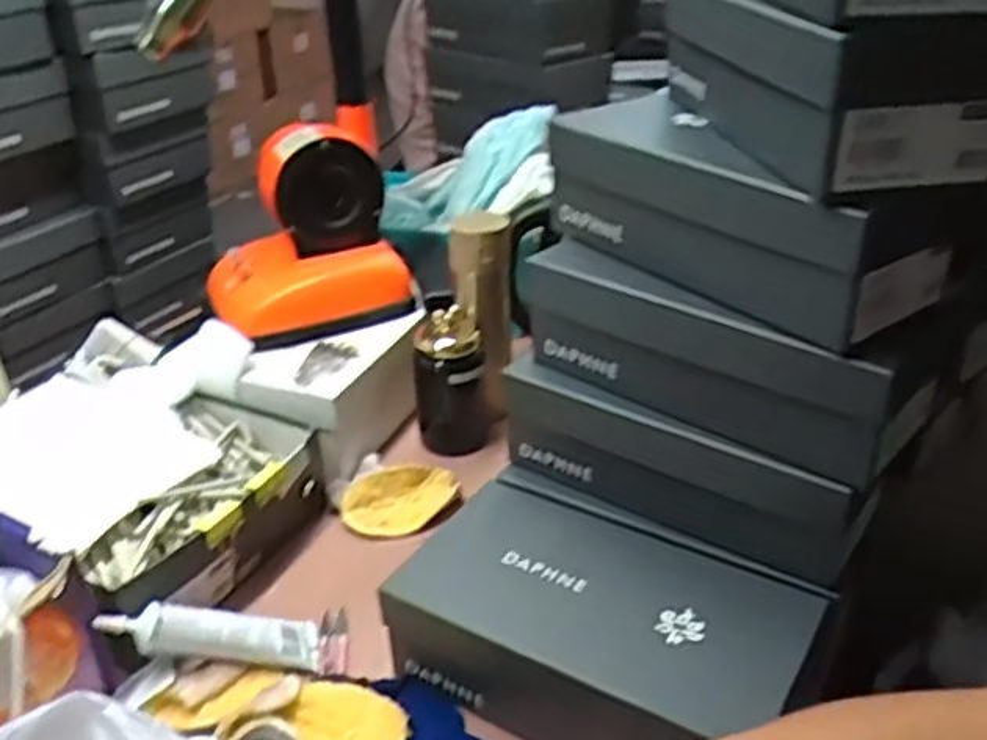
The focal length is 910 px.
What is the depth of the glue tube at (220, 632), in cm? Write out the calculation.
Edge pixels: (92, 623), (319, 644)
Actual size ≈ 18.2 cm
Apparent size = sqrt((319 - 92)^2 + (644 - 623)^2) = 228 px
Depth = focal length * actual size / apparent size = 910 * 18.2 / 228 = 72.6 cm
